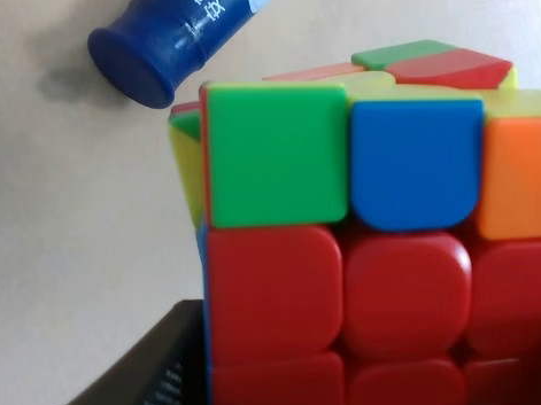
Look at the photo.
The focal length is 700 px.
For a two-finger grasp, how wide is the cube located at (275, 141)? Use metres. Close to 0.016 metres.
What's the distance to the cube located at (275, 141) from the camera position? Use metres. Looks like 0.080 metres.
